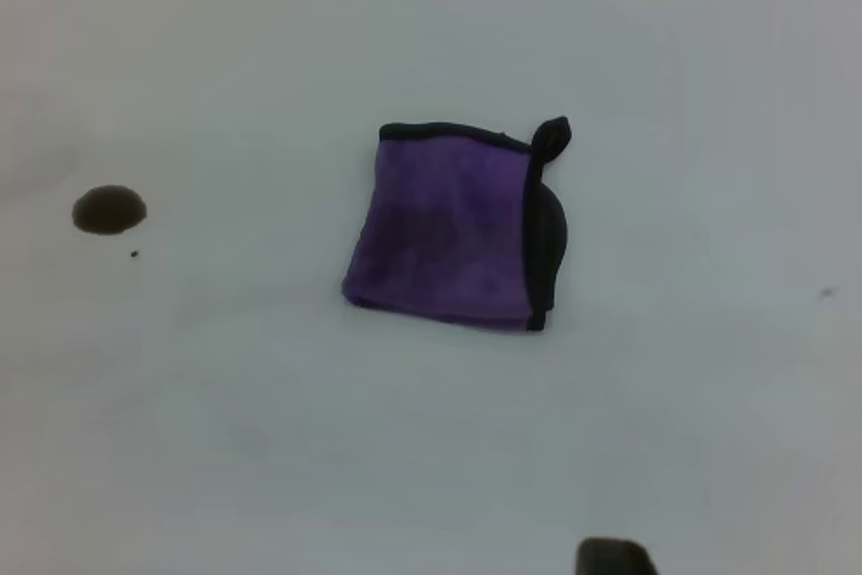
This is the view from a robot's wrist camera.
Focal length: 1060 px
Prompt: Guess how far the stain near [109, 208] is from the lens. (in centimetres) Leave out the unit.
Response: 60

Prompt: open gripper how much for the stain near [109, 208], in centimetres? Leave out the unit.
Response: 4

